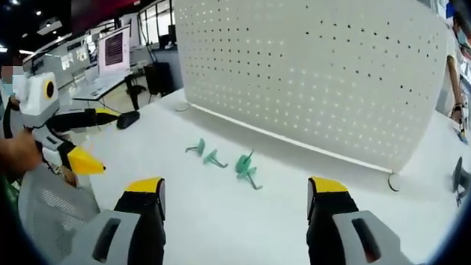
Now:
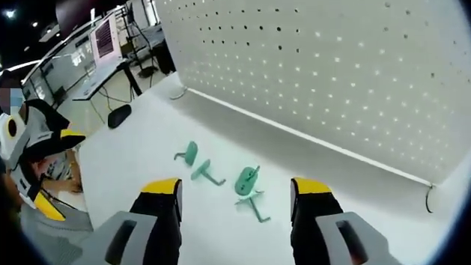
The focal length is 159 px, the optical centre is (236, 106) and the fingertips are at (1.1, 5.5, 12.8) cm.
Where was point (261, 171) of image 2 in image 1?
[254, 158]
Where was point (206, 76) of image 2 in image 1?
[211, 95]
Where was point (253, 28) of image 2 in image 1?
[258, 64]
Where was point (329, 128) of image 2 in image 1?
[317, 135]
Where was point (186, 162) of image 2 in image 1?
[197, 152]
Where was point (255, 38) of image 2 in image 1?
[260, 71]
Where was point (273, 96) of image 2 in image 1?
[270, 112]
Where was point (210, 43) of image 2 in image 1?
[221, 70]
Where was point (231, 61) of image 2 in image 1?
[236, 85]
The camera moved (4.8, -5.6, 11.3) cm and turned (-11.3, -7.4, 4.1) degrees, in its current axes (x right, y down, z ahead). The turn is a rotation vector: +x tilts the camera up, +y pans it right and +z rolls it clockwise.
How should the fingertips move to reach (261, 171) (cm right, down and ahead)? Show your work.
In image 1: (254, 158)
Lens distortion: small
With the camera's turn undone = (254, 158) rotated by (11.3, 7.4, -4.1) degrees = (277, 124)
Shift in y = 124 − 171 = -47 px
Pixels from centre = 124 − 106 = 18 px
Depth = (focal length × move down − pixels from centre × move ahead) ÷ shift = (159 × (-5.6) − 18 × 11.3) ÷ (-47) = (-890.4 − 203.4) ÷ (-47) = -1093.8 ÷ (-47) = 23.3 cm
Right of the camera ≈ 3.9 cm
Down from the camera ≈ 10.1 cm
Offset = (right, down, depth) − fingertips = (3.9, 10.1, 23.3) − (1.1, 5.5, 12.8) = (2.8, 4.6, 10.5) cm
Between the fingers? no
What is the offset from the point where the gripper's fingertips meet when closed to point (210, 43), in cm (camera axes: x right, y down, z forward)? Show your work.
In image 1: (221, 70)
Lens distortion: small
With the camera's turn undone = (221, 70) rotated by (11.3, 7.4, -4.1) degrees = (237, 36)
Shift in x = 237 − 210 = 27 px
Pixels from centre = 237 − 236 = 1 px
Depth = (focal length × move right − pixels from centre × move ahead) ÷ shift = (159 × 4.8 − 1 × 11.3) ÷ 27 = (763.2 − 11.3) ÷ 27 = 751.9 ÷ 27 = 27.8 cm
Right of the camera ≈ -4.8 cm
Down from the camera ≈ -12.0 cm
Offset = (right, down, depth) − fingertips = (-4.8, -12.0, 27.8) − (1.1, 5.5, 12.8) = (-5.9, -17.5, 15.0) cm
Between the fingers? no
